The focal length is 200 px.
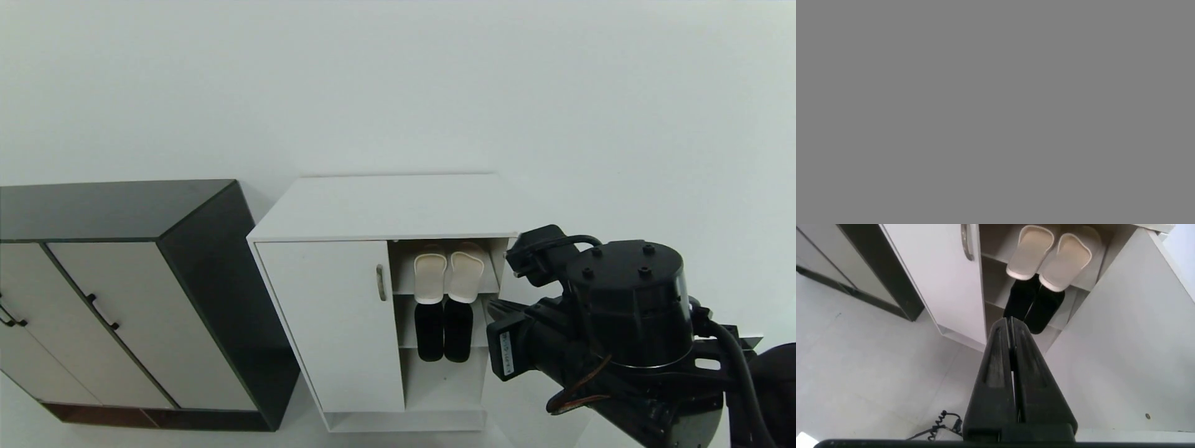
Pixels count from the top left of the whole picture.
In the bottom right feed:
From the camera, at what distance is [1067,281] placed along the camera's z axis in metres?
0.47

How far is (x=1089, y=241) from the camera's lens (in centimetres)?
48.3

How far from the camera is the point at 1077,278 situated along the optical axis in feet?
1.62

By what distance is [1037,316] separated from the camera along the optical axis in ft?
2.16

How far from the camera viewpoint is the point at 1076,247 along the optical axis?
1.581ft

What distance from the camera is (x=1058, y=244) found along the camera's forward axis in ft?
1.60

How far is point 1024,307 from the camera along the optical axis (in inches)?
26.49

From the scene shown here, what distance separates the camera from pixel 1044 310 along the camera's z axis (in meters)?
0.64

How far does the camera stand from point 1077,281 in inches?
19.44
